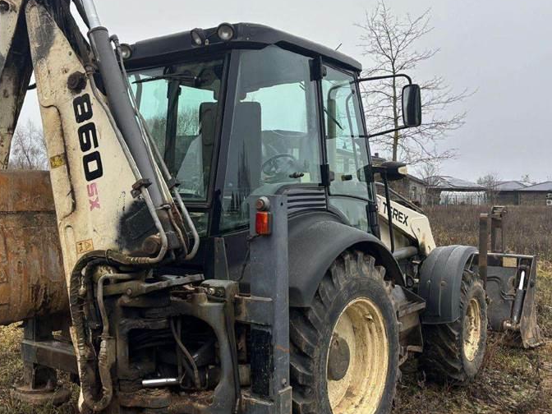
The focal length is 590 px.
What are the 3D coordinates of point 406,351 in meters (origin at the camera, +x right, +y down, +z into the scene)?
(1.04, 1.16, 4.89)

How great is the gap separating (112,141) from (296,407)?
5.59 ft

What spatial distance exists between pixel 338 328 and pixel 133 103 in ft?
6.11

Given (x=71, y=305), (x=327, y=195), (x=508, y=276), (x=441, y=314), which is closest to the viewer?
(x=71, y=305)

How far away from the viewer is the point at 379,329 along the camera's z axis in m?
3.96

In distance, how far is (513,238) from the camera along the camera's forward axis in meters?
17.3

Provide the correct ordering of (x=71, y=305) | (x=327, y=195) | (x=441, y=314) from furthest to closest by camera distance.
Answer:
(x=441, y=314) > (x=327, y=195) > (x=71, y=305)

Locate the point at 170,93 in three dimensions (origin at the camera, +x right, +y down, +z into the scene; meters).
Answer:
(-0.71, -0.76, 3.87)

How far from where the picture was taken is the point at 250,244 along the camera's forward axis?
3.20 m

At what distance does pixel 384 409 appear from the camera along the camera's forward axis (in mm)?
3870

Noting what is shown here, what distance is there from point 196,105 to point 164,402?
5.94 feet

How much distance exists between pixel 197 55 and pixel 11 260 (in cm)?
166

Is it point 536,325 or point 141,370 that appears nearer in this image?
point 141,370

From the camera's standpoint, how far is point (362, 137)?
496 cm

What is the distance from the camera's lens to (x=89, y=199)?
3.09 meters

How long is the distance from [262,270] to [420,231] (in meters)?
3.29

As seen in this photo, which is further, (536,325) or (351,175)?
(536,325)

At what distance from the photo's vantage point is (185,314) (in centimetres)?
308

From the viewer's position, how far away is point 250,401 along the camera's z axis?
306cm

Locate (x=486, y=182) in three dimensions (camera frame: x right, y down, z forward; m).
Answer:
(21.76, -2.58, 62.44)

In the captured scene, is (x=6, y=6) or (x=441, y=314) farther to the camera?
(x=441, y=314)

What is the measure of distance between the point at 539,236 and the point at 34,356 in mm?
18405

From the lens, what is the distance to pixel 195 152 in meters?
3.63
